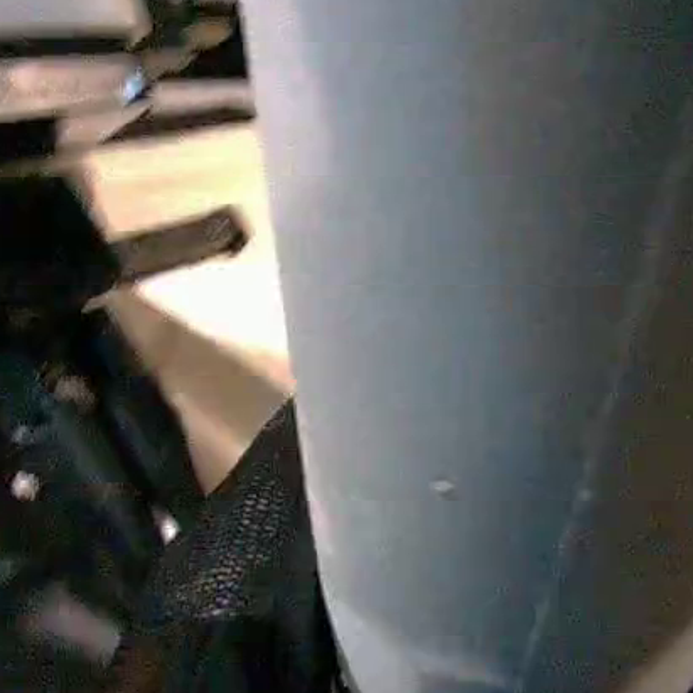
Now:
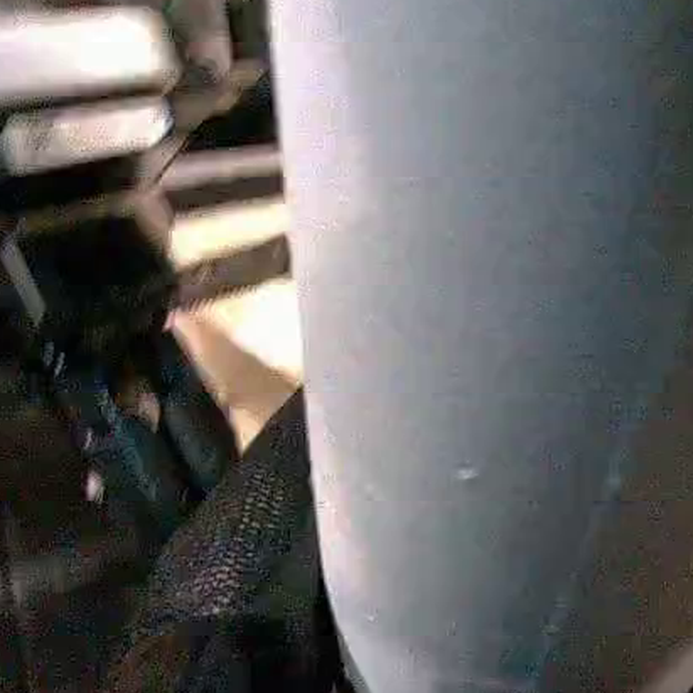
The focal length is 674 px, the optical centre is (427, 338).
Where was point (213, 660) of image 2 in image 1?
on the gripper
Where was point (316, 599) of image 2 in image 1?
on the gripper
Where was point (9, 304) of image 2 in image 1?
out of view
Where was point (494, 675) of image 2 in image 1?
moved
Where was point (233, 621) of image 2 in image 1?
on the gripper
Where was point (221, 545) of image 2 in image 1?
on the gripper
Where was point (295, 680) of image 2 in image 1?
on the gripper
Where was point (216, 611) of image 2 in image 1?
on the gripper
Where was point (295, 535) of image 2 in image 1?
on the gripper
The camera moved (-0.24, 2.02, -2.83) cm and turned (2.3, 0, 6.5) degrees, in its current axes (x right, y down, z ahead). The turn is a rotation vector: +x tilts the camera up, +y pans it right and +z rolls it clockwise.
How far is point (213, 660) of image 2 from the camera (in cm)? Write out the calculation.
Match in image 1: it moves with the camera, so can't triangulate
Depth by eye ~ 6.1 cm
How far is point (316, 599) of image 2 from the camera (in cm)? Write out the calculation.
Match in image 1: it moves with the camera, so can't triangulate
Depth by eye ~ 7.3 cm
